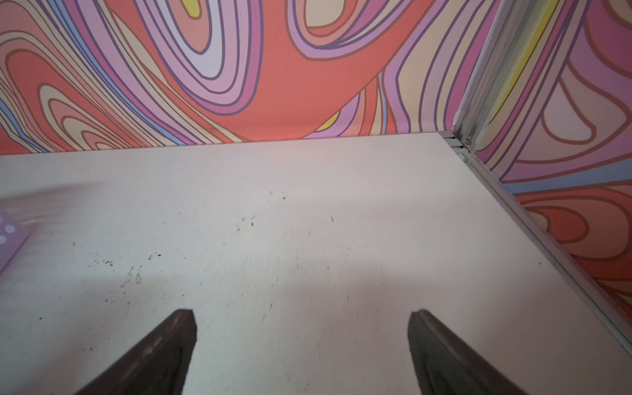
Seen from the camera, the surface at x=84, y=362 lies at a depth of 17.2 cm.
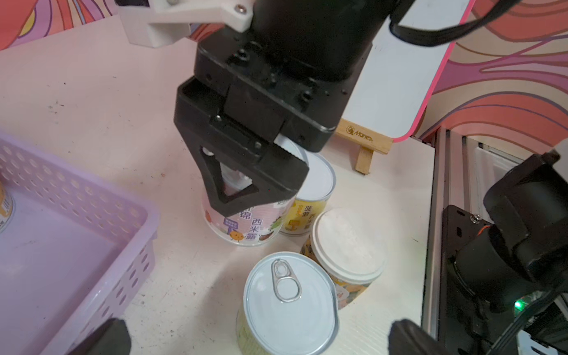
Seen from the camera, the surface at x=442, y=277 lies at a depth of 32.1 cm.
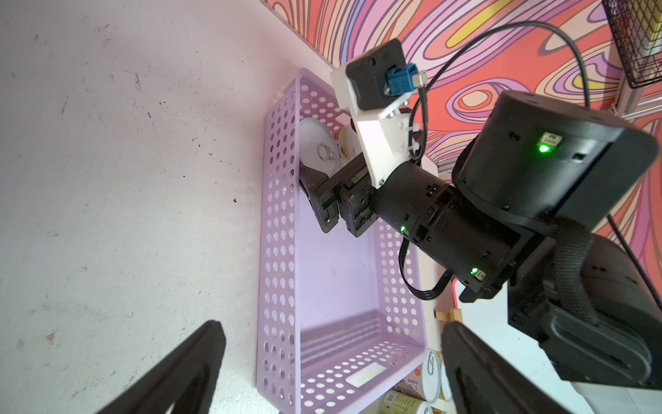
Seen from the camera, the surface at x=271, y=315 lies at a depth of 23.4 cm.
